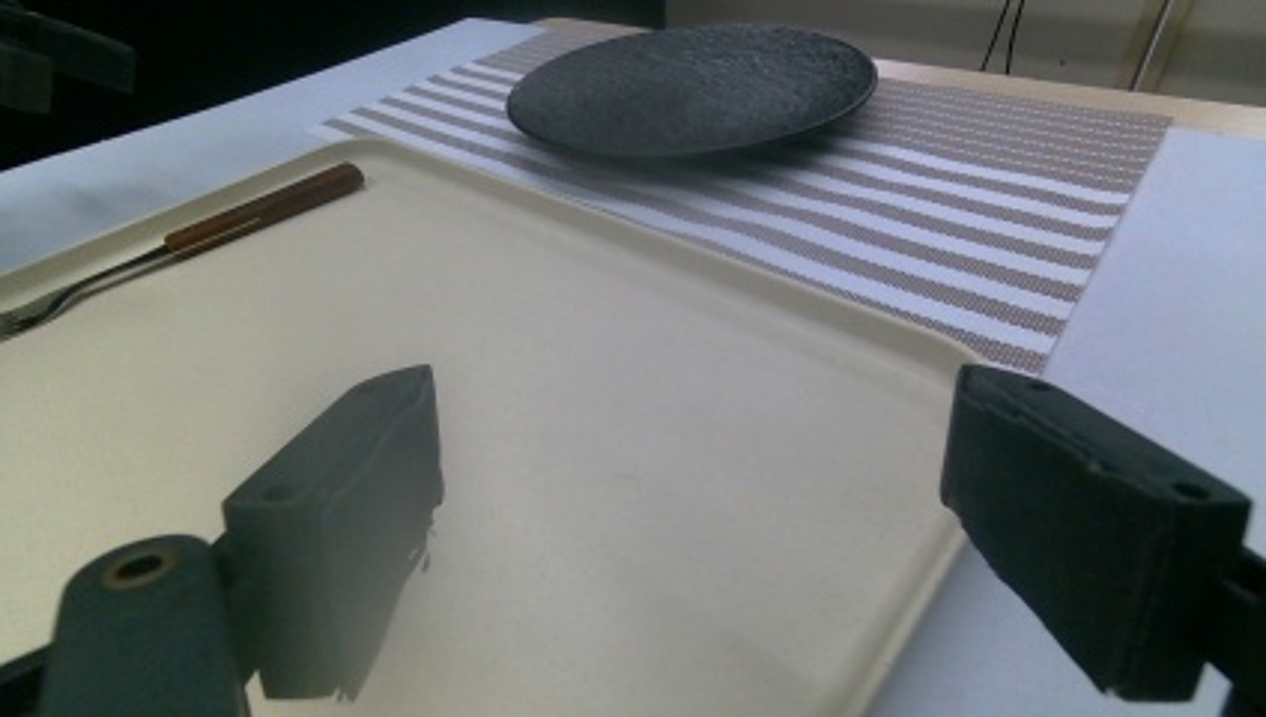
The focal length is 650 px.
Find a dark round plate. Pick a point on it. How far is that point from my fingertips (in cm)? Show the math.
Where the fingertips would meet: pixel (683, 395), depth ≈ 11.2 cm
Dark round plate: pixel (697, 91), depth ≈ 39.4 cm
Forward = object depth - fingertip depth = 39.4 - 11.2 = 28.2 cm
Right of the fingertips ≈ 3.1 cm
Down from the fingertips ≈ -16.9 cm
Distance = √(forward² + right² + down²) = √(28.2² + 3.1² + (-16.9)²) = 33.0 cm
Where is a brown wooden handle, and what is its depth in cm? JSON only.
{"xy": [341, 180], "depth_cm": 34.0}
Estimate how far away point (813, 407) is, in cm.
19.5
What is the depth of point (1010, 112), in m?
0.342
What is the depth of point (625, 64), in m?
0.427
